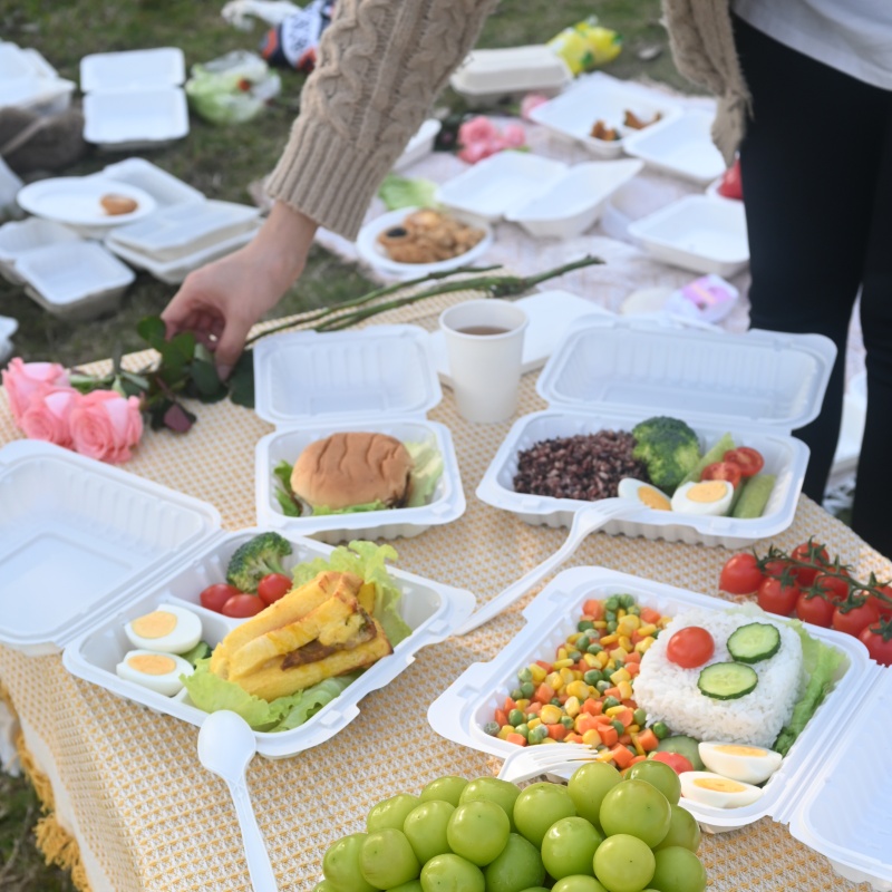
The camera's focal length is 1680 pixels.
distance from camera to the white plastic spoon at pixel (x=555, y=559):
42.3 inches
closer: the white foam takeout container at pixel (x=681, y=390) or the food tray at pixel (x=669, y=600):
the food tray
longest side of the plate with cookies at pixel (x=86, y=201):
7.0 inches
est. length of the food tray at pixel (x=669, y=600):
9.6 inches
